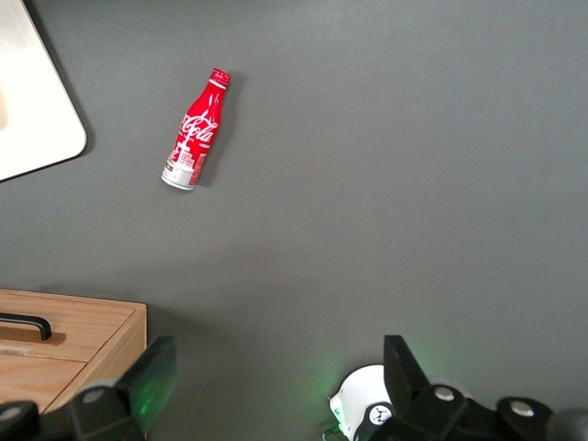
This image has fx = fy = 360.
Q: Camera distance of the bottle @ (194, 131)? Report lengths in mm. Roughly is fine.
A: 524
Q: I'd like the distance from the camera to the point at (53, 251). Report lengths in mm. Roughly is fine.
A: 613
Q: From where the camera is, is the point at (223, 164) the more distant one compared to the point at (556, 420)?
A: Yes
